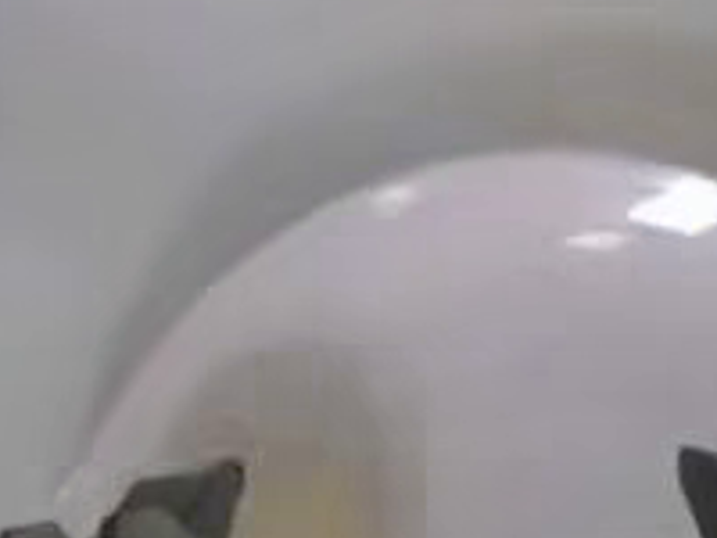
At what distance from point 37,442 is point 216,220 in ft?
0.31

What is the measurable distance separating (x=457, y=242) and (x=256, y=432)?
0.09 metres

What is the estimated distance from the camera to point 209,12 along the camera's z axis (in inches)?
15.93

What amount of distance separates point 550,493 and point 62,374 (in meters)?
0.17

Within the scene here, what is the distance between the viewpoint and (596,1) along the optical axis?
0.39 meters

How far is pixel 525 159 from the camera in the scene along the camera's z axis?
36.1 cm

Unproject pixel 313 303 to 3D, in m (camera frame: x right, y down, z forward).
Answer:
(-0.013, 0.010, 0.374)

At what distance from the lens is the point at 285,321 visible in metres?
0.38

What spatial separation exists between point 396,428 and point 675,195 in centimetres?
11.5

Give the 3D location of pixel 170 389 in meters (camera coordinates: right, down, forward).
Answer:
(-0.058, 0.037, 0.375)

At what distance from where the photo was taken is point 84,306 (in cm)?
40.4

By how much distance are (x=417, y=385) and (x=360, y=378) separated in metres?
0.02

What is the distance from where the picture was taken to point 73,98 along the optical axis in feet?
1.34

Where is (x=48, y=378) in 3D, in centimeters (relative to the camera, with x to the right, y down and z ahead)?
(-10.3, 3.6, 40.4)

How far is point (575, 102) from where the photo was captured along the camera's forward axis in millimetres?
390

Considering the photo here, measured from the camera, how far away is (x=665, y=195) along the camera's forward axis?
358 millimetres

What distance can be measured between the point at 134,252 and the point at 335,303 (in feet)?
0.25

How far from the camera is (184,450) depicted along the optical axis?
37.9 centimetres
